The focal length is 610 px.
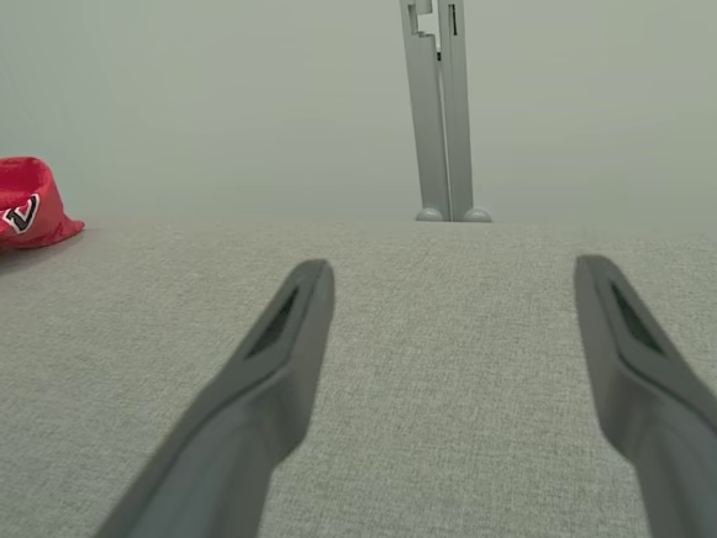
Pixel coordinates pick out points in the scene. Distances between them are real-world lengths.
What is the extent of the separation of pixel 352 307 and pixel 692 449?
31.7 cm

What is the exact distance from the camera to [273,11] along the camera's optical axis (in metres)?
0.76

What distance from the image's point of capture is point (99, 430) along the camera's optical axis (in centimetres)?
32.4

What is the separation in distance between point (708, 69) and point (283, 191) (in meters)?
0.57

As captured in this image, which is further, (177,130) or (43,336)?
(177,130)

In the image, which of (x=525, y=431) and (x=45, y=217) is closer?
(x=525, y=431)

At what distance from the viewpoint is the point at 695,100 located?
0.63m

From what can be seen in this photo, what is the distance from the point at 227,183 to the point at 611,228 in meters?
0.62

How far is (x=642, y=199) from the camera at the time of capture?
70.9 centimetres

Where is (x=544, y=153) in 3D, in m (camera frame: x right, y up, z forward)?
(0.231, 0.142, 0.726)

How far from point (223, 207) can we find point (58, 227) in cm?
40.0

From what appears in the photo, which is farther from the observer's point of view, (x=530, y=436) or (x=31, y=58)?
(x=31, y=58)

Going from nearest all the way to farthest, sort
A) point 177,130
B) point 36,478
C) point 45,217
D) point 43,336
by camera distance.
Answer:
point 36,478 → point 43,336 → point 45,217 → point 177,130

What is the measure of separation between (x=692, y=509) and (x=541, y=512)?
0.19 meters

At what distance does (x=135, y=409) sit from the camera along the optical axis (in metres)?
0.33

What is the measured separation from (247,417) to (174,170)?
0.92 m

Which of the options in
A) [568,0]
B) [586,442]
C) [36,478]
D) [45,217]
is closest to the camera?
[586,442]

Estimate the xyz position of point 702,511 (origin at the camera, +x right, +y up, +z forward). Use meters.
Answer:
(0.037, -0.026, 0.063)

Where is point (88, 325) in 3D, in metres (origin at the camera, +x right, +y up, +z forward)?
(-0.171, -0.035, 0.413)

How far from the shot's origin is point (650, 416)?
77 millimetres

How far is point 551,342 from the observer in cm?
32.3

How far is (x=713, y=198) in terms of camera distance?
678mm

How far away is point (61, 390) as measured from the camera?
0.36 m
